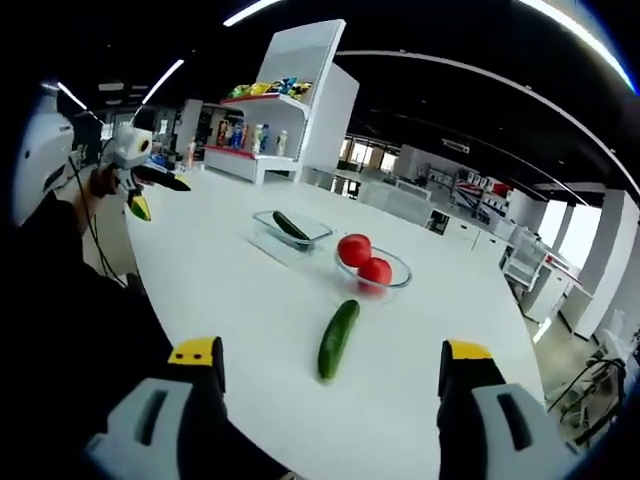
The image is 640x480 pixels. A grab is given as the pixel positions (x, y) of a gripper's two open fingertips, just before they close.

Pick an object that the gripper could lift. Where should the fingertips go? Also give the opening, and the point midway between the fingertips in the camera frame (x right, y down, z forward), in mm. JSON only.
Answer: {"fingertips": [[318, 330], [353, 343]], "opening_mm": 55, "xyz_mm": [4, 143, 291]}

